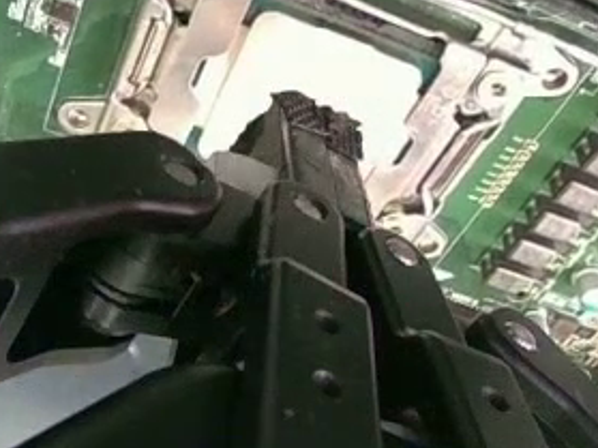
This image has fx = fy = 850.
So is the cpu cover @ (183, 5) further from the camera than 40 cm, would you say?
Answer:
No.
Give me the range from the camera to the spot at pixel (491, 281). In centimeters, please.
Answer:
Depth: 22.6 cm.
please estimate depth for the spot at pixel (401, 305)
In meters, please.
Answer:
The camera is 0.112 m from the spot at pixel (401, 305).
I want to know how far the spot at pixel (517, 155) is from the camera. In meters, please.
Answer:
Depth: 0.204 m.
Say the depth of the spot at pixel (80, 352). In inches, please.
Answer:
4.1 in, roughly.
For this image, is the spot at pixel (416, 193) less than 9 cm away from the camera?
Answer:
No.
